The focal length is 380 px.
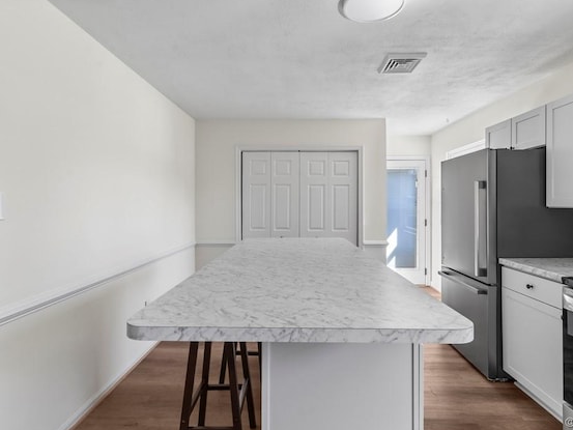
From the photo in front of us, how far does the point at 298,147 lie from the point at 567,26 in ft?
9.89

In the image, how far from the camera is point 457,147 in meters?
4.84

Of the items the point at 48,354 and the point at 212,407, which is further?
the point at 212,407

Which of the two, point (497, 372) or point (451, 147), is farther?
point (451, 147)

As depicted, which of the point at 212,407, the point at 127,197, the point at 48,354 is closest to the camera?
the point at 48,354

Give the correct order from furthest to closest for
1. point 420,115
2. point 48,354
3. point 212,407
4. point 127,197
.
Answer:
point 420,115 > point 127,197 > point 212,407 > point 48,354

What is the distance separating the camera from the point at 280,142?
4.84 m

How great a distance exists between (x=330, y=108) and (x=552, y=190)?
7.64 feet

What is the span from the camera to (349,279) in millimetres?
1546

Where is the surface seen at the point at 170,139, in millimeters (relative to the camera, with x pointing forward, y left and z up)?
(4035, 1213, 794)

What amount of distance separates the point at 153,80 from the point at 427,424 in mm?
3303

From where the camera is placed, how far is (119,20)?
2232 millimetres

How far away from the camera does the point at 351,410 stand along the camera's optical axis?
1.14m

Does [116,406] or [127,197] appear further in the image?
[127,197]

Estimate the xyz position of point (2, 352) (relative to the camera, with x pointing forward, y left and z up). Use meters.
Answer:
(1.74, 1.26, -0.61)

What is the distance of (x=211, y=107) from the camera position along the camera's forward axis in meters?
4.23

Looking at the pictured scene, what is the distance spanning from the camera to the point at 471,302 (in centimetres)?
304

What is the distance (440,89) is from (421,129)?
1.88 m

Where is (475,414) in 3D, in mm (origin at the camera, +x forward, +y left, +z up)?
(2371, -1192, -1262)

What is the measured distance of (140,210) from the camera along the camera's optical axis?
324 cm

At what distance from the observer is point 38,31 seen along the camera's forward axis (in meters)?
1.98

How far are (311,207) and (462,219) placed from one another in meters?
2.09

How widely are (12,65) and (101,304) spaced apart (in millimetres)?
1521
